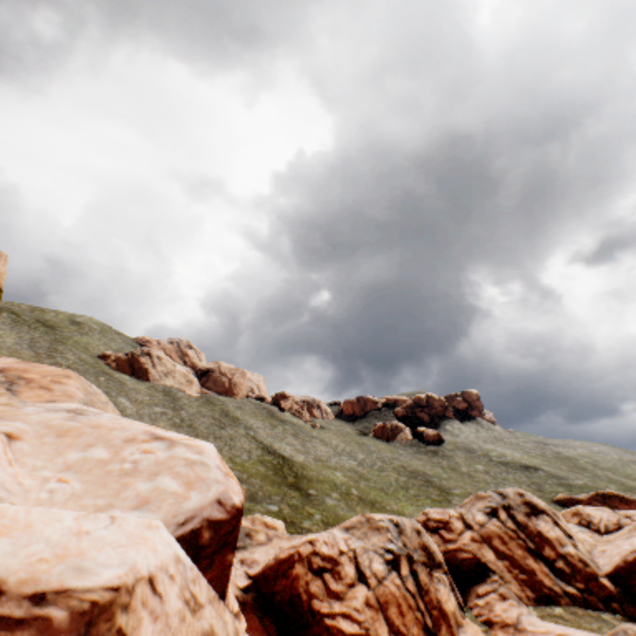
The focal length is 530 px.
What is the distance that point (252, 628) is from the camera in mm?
30281

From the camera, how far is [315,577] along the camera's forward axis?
32.9 m

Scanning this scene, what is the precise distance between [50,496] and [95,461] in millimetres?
1862

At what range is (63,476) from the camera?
604 inches

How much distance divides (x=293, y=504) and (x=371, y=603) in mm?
24386

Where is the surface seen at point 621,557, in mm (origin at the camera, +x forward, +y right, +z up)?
(44179, 25526, -20006)

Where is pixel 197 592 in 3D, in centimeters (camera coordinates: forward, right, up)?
(1086, -230, -535)

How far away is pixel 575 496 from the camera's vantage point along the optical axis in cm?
6964

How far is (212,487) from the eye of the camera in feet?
52.0

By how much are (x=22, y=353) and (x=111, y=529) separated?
78839 millimetres

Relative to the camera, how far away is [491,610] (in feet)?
127

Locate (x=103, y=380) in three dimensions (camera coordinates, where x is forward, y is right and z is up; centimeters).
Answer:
(8069, -3130, -909)

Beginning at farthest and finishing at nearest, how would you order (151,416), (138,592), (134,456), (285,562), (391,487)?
(151,416), (391,487), (285,562), (134,456), (138,592)

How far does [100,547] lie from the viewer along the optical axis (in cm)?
956

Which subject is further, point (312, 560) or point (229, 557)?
point (312, 560)

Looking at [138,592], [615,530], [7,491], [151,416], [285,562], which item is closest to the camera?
[138,592]

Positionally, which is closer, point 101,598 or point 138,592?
point 101,598

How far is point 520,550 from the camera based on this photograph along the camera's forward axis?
44431 millimetres

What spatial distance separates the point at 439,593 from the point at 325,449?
4405cm

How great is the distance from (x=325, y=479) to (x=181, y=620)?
5668 centimetres

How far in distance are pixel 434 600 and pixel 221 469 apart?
25.4 m

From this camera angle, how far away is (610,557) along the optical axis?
4676cm
